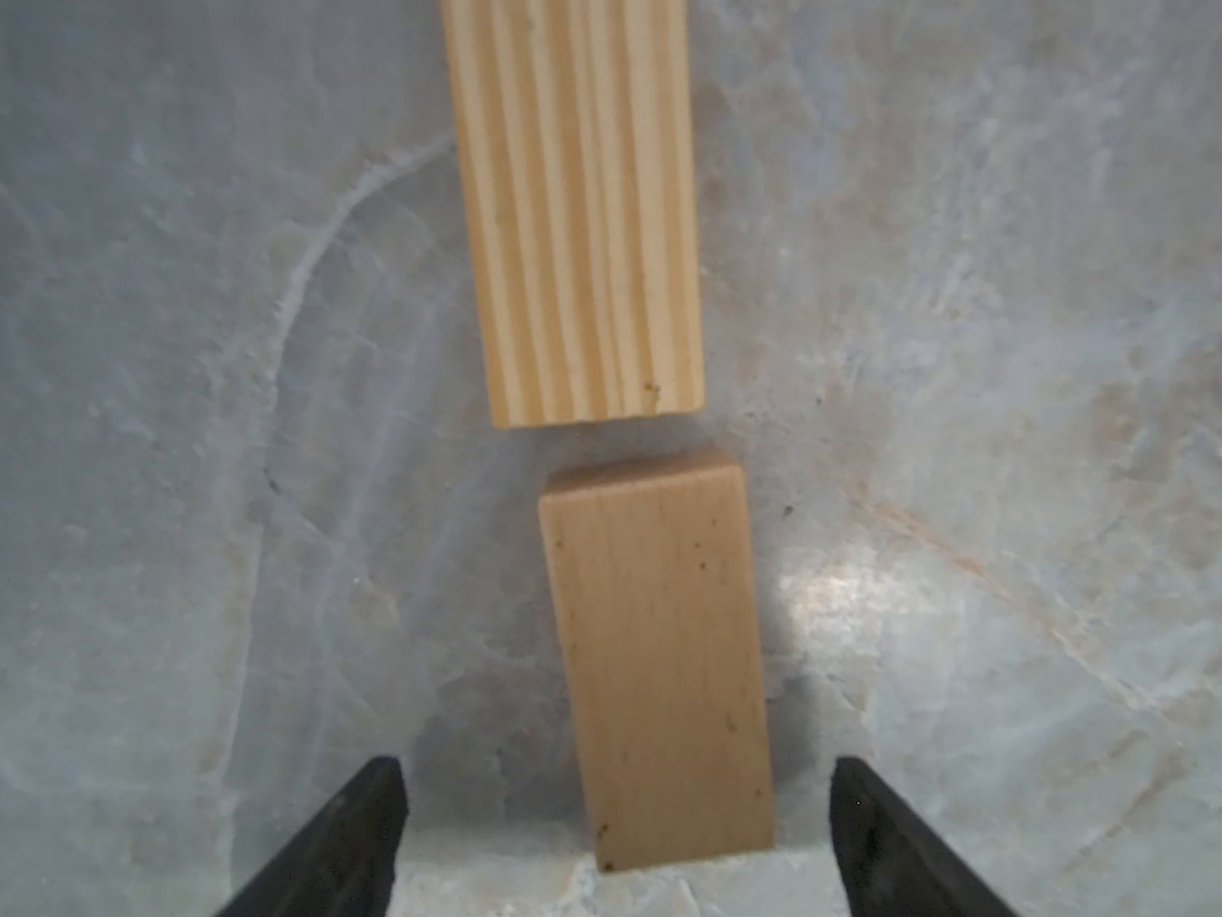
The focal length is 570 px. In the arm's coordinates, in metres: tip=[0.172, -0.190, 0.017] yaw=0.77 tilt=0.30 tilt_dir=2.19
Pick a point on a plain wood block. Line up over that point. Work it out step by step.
Plain wood block: at (658, 654)
Going straight down, the gripper lands at: (620, 778)
Error right in the picture ≈ 0.005 m
Error up in the picture ≈ 0.027 m
Picture right, in the arm's axes = (cos(yaw), sin(yaw)) = (cos(0.77), sin(0.77)) = (0.718, 0.696)
Picture up, in the arm's axes = (-sin(yaw), cos(yaw)) = (-0.696, 0.718)
Move = error right * picture right + error up * picture up = 0.005 * (0.718, 0.696) + 0.027 * (-0.696, 0.718) = (-0.015, 0.023) m
Target = tip + move = (0.172, -0.190) + (-0.015, 0.023) = (0.157, -0.167) m
Length of the move = sqrt((-0.015)^2 + 0.023^2) = 0.027 m
Lined up before moving (within 0.02 m)? 0.027 >= 0.02, so no
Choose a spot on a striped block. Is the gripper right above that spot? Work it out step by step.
Striped block: at (578, 183)
Going straight down, the gripper lands at: (620, 778)
Error right in the picture ≈ -0.005 m
Error up in the picture ≈ 0.085 m
Picture right, in the arm's axes = (cos(yaw), sin(yaw)) = (cos(0.77), sin(0.77)) = (0.718, 0.696)
Picture up, in the arm's axes = (-sin(yaw), cos(yaw)) = (-0.696, 0.718)
Move = error right * picture right + error up * picture up = -0.005 * (0.718, 0.696) + 0.085 * (-0.696, 0.718) = (-0.063, 0.058) m
Target = tip + move = (0.172, -0.190) + (-0.063, 0.058) = (0.109, -0.132) m
Length of the move = sqrt((-0.063)^2 + 0.058^2) = 0.086 m
Lined up (within 0.02 m)? 0.086 >= 0.02, so no
